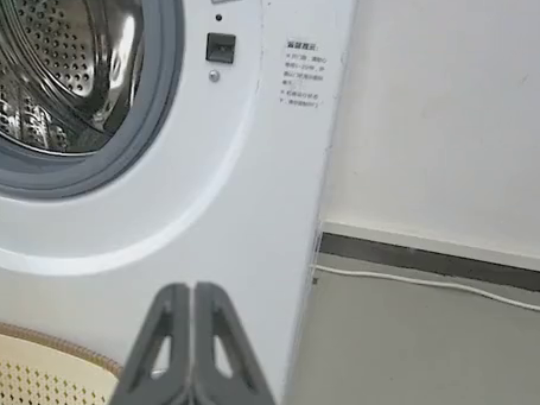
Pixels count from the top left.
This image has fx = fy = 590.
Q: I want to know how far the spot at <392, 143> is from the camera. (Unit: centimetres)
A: Somewhere near 103.2 centimetres.
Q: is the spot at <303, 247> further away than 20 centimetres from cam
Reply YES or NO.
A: YES
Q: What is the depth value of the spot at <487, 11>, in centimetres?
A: Estimated at 92.4 centimetres.
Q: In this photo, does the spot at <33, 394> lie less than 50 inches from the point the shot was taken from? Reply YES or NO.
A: YES
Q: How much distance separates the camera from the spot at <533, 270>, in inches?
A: Around 42.4 inches.
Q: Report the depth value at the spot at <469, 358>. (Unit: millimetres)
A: 926 millimetres.
